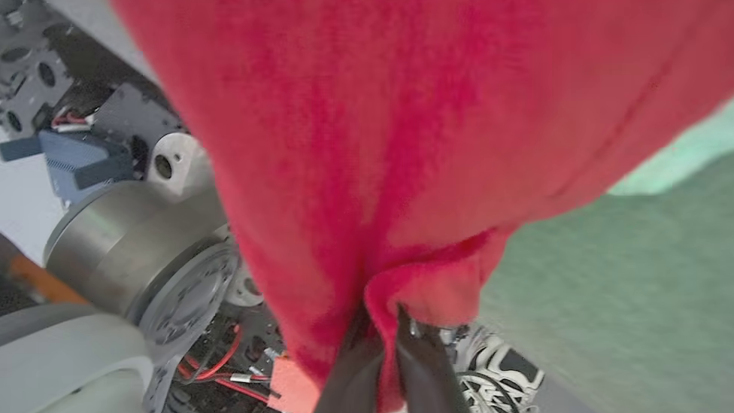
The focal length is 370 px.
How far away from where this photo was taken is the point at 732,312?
0.08 m

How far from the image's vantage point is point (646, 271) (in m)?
0.09

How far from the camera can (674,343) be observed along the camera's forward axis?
0.10 m

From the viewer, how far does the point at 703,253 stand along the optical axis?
0.266 ft

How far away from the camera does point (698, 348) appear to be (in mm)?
92

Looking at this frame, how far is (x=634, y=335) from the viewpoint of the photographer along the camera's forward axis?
102mm

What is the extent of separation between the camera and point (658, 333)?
97 mm

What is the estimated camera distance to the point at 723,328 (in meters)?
0.09
